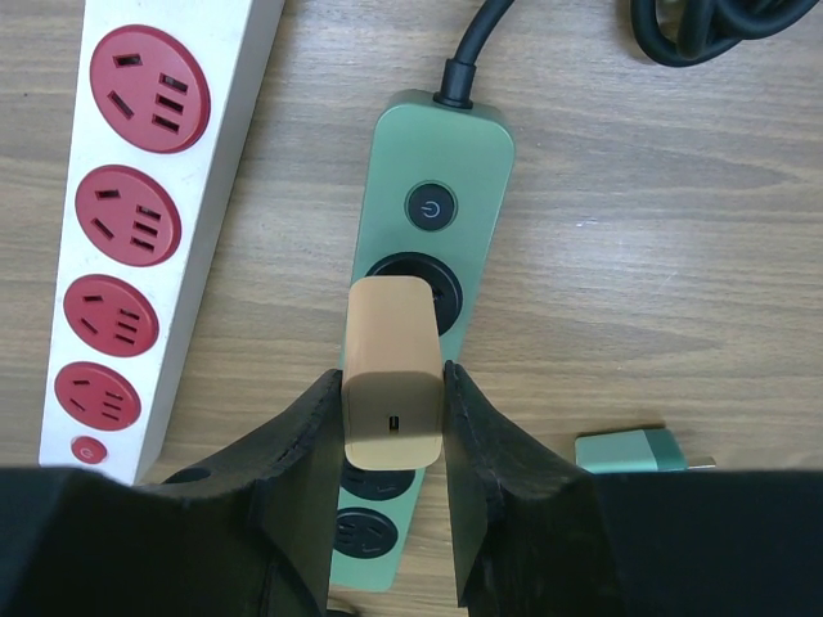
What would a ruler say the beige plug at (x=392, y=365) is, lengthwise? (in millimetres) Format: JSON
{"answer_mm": 57}
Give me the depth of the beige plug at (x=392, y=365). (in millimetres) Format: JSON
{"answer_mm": 130}
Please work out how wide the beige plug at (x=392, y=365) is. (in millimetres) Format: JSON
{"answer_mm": 25}
